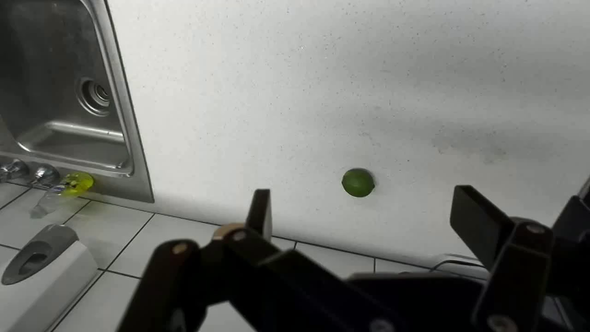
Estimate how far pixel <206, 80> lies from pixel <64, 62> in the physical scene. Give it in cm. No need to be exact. 46
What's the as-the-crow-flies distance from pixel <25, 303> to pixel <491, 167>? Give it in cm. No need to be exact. 89
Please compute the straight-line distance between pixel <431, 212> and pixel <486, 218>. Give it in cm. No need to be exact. 65
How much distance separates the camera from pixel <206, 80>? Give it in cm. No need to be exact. 69
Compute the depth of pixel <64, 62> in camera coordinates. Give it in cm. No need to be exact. 87
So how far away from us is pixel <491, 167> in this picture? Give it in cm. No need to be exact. 65
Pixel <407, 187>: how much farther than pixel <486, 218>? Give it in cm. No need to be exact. 59
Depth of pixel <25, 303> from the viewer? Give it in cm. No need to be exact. 61
